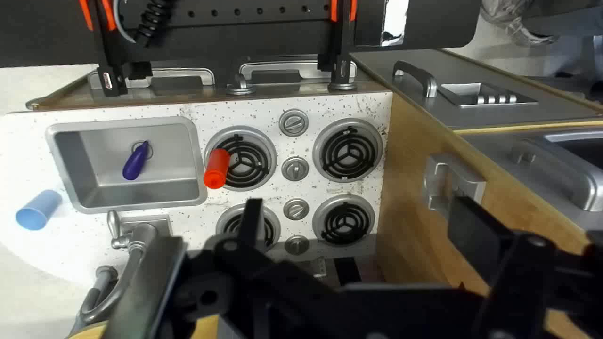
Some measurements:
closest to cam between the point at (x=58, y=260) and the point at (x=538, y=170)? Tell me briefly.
Closer: the point at (x=538, y=170)
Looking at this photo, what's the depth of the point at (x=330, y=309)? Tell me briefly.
Approximately 3.1 inches.
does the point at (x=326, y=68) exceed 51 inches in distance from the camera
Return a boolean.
false
